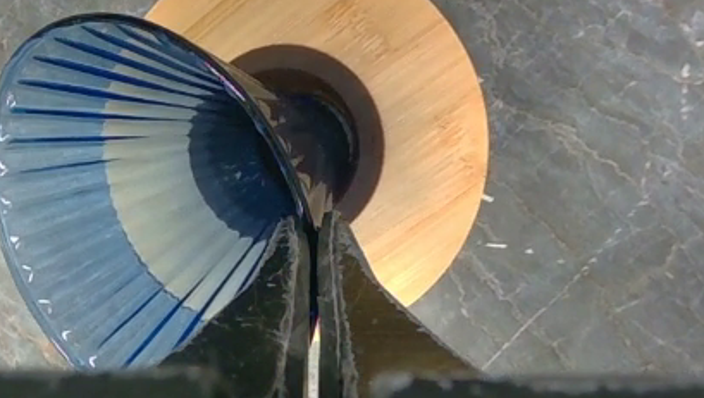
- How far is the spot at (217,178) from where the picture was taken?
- 21.3 cm
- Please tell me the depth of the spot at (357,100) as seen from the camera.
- 21.5 cm
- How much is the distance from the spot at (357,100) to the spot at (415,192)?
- 3.1 cm
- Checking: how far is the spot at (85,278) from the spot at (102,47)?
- 6.3 cm
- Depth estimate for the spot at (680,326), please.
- 29.9 cm
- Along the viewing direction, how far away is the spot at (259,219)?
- 21.6 cm
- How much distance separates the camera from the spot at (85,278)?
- 19.3 cm
